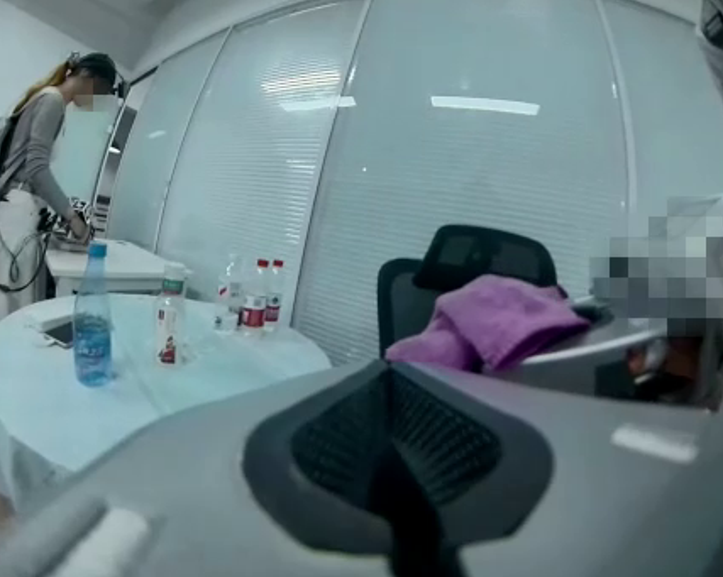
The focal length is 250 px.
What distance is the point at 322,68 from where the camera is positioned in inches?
35.64

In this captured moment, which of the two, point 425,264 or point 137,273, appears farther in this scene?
point 137,273

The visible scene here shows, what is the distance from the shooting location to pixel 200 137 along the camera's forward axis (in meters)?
1.212

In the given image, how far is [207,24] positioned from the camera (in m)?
1.235

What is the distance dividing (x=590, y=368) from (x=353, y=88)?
1169 mm

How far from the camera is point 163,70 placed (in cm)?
149.4

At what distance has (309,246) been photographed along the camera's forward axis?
970 mm

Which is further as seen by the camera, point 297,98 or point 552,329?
point 297,98

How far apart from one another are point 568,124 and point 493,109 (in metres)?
0.275

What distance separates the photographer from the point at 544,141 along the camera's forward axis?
64.4cm

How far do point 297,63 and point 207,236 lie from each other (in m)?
1.002

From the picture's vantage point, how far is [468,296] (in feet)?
0.454

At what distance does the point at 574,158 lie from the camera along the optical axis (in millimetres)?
615

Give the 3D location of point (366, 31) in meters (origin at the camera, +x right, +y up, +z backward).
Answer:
(0.009, 1.179, -0.814)

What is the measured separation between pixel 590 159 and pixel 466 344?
955mm

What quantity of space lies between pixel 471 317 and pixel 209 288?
1.336 m

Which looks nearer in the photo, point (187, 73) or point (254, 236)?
point (254, 236)

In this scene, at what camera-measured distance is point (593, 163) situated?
0.593 metres

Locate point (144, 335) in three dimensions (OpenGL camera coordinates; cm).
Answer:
(-54.1, -14.1, -54.9)

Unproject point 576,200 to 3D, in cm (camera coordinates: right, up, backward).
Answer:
(69.7, 25.6, -63.4)

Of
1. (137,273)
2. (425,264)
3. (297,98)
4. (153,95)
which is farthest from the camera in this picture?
(153,95)

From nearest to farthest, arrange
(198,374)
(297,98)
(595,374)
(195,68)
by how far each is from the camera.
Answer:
(595,374), (198,374), (297,98), (195,68)

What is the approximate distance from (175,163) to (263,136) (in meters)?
0.781
